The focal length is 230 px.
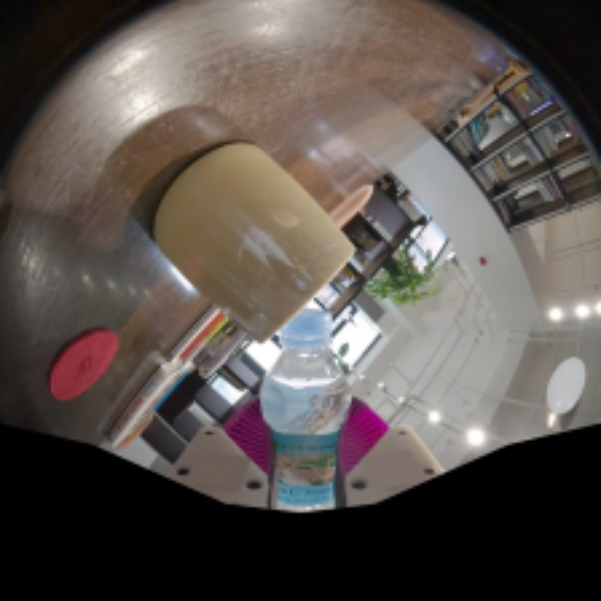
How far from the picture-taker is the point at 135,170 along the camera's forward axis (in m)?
0.065

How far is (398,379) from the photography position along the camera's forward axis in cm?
538.1

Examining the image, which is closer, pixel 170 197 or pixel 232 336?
pixel 170 197

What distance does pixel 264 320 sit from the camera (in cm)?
10.1

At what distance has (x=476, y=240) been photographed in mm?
2389

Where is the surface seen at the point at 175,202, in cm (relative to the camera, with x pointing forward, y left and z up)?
(8.9, 5.7, 4.4)

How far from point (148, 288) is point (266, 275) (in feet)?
0.389

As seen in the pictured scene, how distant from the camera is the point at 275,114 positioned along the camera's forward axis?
0.338 feet

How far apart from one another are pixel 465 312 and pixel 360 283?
4.609 metres

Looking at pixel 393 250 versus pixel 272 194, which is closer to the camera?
pixel 272 194

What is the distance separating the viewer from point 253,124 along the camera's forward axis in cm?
10.0

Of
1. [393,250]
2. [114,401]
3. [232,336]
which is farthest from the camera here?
[393,250]

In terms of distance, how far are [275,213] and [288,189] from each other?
1.7cm

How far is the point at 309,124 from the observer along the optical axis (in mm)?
142

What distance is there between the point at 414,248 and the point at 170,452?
7.906m

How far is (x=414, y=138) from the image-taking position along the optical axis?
59.6cm

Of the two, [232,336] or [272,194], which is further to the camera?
[232,336]

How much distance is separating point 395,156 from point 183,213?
0.875 metres

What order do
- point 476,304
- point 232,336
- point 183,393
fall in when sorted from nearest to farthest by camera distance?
point 232,336 → point 183,393 → point 476,304

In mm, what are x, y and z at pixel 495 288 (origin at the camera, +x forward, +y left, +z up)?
(2657, -2974, 173)

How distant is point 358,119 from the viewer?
18.8 cm

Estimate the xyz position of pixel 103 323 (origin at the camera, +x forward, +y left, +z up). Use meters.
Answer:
(0.118, 0.139, -0.017)

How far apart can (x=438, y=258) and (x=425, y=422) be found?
17.758 ft
